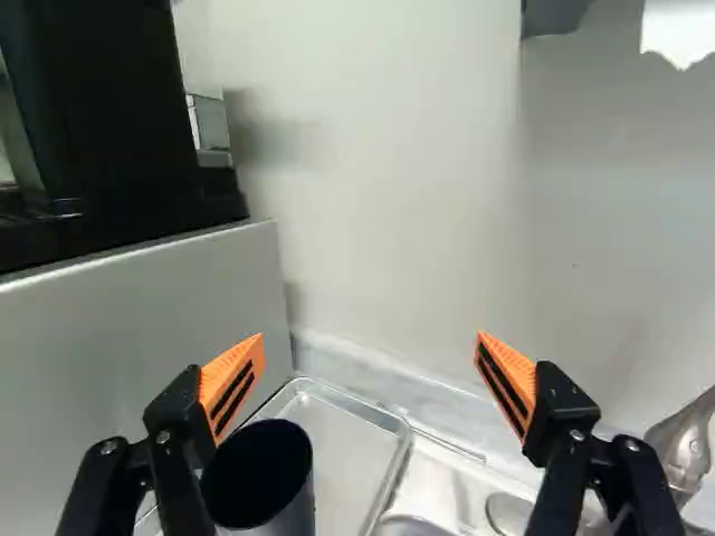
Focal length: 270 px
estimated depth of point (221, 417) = 5.1 in
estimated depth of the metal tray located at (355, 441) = 16.5 in
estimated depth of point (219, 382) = 5.0 in
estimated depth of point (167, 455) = 3.8 in
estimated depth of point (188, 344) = 12.0 in
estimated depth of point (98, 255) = 9.1 in
